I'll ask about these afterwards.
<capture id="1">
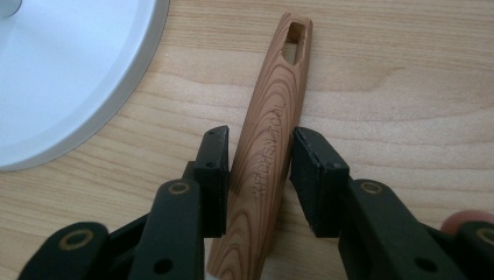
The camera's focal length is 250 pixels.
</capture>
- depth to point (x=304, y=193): 0.085m
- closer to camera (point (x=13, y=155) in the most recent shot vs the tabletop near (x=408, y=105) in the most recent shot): The tabletop near (x=408, y=105) in the most recent shot
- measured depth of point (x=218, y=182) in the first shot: 0.075m
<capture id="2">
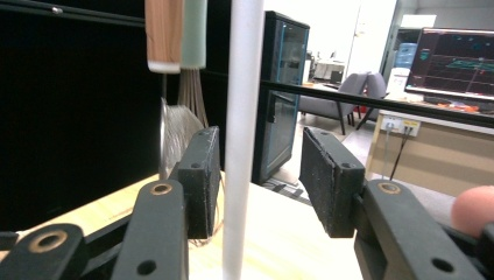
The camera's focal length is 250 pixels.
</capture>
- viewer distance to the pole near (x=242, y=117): 0.163m
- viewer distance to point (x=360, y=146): 2.794m
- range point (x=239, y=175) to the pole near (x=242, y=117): 0.043m
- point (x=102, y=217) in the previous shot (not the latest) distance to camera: 0.135m
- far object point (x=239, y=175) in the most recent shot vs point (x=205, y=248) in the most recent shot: Point (x=205, y=248) in the most recent shot
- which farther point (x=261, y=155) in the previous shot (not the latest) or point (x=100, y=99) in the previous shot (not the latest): Point (x=100, y=99) in the previous shot (not the latest)
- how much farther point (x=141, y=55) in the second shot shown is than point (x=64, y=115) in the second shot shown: 0.193m
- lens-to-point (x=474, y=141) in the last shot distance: 1.182m
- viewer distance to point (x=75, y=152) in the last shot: 1.090m
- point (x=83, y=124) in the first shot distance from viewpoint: 0.134m
